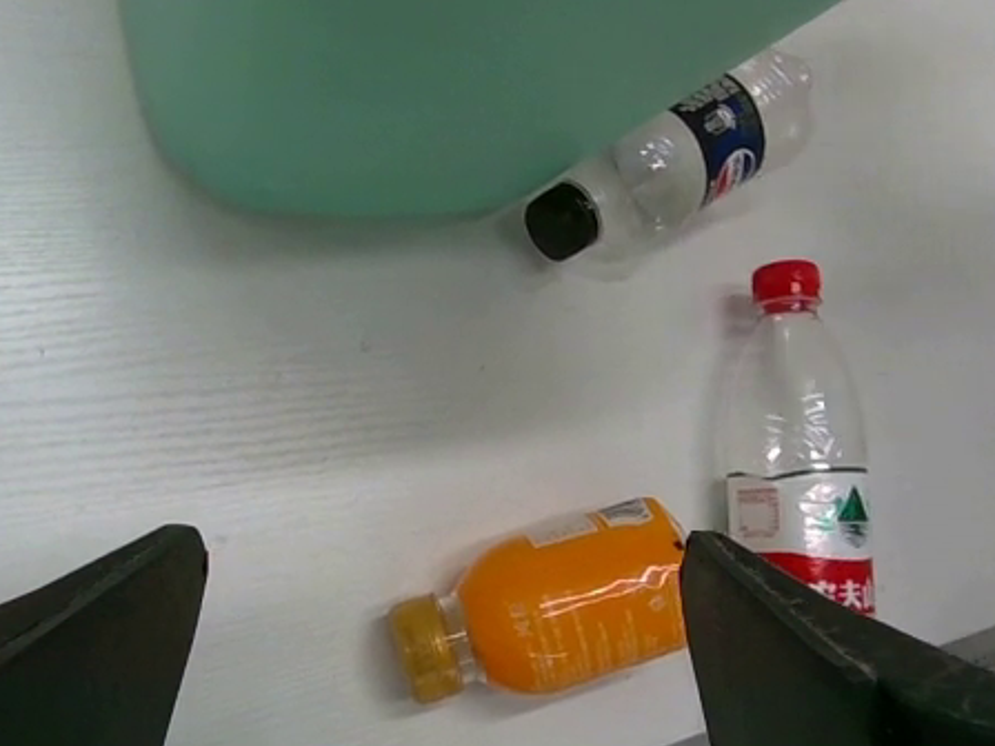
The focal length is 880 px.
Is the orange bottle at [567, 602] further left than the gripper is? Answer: no
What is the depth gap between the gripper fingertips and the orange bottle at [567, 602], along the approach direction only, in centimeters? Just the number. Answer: 7.7
